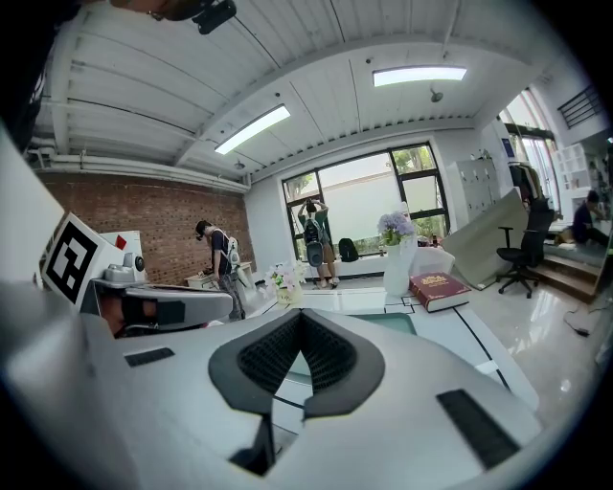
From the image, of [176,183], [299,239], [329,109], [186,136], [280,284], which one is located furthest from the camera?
[299,239]

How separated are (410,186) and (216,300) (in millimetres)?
3545

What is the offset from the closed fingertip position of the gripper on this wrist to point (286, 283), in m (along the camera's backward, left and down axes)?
(-0.479, 0.063, 0.124)

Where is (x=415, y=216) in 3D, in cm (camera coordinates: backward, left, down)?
(-256.8, -232.3, -50.9)

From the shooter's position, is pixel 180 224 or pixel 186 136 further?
pixel 180 224

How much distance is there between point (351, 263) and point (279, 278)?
247.5cm

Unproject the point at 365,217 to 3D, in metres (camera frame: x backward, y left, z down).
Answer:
(-2.967, -1.331, -0.507)

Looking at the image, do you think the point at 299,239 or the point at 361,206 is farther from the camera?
the point at 299,239

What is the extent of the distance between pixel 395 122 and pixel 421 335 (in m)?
3.45

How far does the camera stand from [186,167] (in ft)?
7.59

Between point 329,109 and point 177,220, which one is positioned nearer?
point 329,109

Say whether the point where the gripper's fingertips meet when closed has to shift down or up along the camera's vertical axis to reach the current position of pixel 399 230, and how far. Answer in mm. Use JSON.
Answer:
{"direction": "up", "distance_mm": 91}

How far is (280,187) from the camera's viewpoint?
11.381 feet

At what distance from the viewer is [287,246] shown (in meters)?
3.46

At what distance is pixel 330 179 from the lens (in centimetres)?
318.6

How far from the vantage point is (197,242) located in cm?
252.6

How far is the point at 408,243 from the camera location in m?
2.05

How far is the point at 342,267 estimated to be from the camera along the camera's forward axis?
2909 mm

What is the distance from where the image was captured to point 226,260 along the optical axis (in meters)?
1.88

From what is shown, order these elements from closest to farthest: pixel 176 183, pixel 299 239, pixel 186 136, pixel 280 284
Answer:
1. pixel 280 284
2. pixel 186 136
3. pixel 176 183
4. pixel 299 239

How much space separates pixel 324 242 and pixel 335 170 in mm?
1760

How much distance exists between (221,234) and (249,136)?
140.5 cm

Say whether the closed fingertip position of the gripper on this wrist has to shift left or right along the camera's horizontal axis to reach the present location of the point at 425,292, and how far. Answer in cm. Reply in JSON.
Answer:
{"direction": "right", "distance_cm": 40.9}

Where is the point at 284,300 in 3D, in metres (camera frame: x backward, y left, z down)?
(-0.638, 0.087, 0.272)

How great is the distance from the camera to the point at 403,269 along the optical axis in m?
0.49

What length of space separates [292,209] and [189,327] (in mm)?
3637

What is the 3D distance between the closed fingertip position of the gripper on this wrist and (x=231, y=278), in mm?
2163
